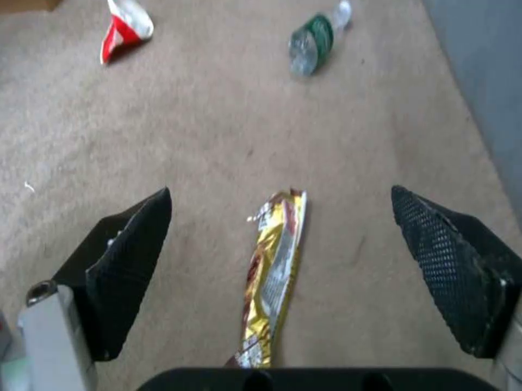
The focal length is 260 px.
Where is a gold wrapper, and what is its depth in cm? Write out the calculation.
Pixel: (272, 270)
Endpoints: (247, 275), (293, 282)
Size in pixels = √((293 − 247)² + (282 − 275)²) = 47 px
Actual size ≈ 5.3 cm
Depth = focal length × actual size / size in pixels = 260 × 5.3 / 47 = 29.3 cm
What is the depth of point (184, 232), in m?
0.360
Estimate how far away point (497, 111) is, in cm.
33.2
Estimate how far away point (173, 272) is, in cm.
33.5
